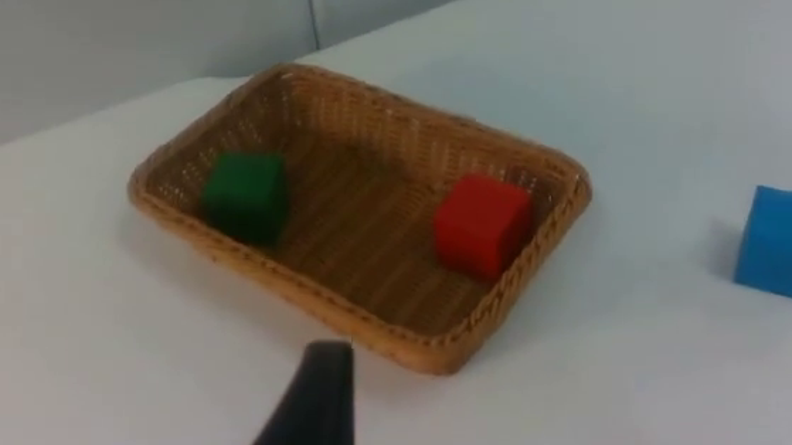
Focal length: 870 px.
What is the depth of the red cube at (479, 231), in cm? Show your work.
True size ~ 6.5 cm
Edge pixels: (466, 272), (496, 181)
Size in the image = sqrt((496 - 466)**2 + (272 - 181)**2) = 96 px
Depth = focal length * true size / size in the image = 870 * 6.5 / 96 = 58.9 cm
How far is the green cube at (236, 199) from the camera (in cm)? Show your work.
True size ~ 6.5 cm
Edge pixels: (201, 199), (288, 199)
Size in the image = 288 - 201 = 87 px
Depth = focal length * true size / size in the image = 870 * 6.5 / 87 = 65.0 cm
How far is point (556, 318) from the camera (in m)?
0.575
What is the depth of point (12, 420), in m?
0.558
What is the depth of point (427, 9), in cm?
91.5
